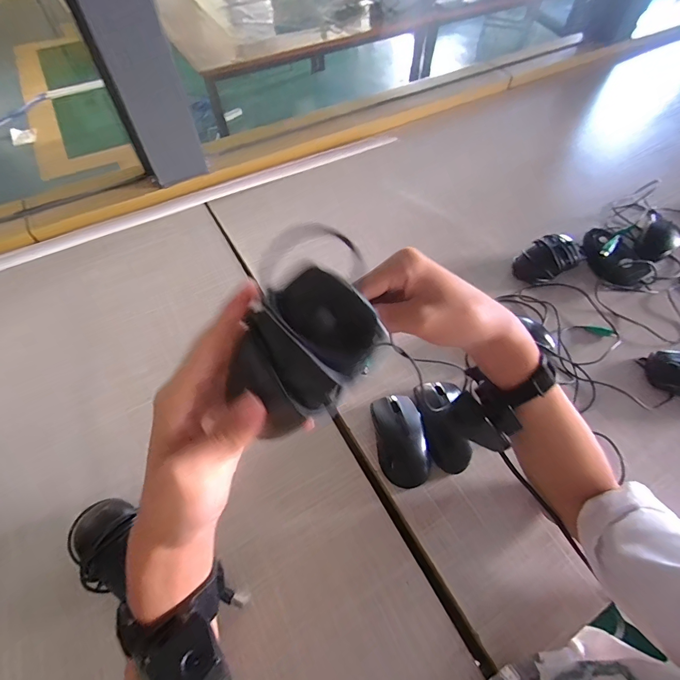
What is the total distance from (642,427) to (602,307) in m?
0.198

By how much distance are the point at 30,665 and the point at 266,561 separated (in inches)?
8.78

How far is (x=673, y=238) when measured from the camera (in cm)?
63.8

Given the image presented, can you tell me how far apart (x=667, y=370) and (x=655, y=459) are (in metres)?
0.131

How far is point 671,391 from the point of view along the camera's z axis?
494 mm

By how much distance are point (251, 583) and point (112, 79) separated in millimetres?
699

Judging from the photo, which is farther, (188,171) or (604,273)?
(188,171)

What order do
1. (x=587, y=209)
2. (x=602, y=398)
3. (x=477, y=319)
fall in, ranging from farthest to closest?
(x=587, y=209) → (x=602, y=398) → (x=477, y=319)

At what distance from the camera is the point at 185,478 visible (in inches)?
7.09

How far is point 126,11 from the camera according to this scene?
511 mm

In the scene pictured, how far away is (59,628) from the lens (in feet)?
1.168

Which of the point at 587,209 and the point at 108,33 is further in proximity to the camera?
the point at 587,209

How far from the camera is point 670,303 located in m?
0.592

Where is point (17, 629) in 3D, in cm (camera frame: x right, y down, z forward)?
(-30.6, 27.5, 35.7)

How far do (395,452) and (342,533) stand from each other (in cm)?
10.3

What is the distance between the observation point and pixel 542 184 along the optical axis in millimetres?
902

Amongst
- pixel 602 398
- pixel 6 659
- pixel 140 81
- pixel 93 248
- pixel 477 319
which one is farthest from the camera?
pixel 93 248

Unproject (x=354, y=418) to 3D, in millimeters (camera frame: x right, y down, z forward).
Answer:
(18, 98, 467)

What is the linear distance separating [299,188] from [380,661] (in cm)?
72.7

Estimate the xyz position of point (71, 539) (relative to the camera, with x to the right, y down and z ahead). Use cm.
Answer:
(-28.0, 20.8, 39.1)

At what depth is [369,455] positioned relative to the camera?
0.443 m

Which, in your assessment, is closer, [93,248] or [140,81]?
[140,81]

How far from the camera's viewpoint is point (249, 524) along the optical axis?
415mm
